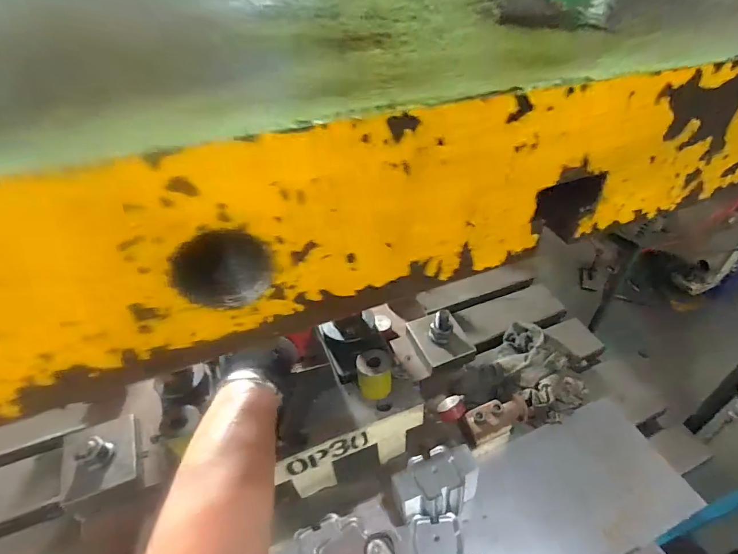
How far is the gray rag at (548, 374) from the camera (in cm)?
69.5
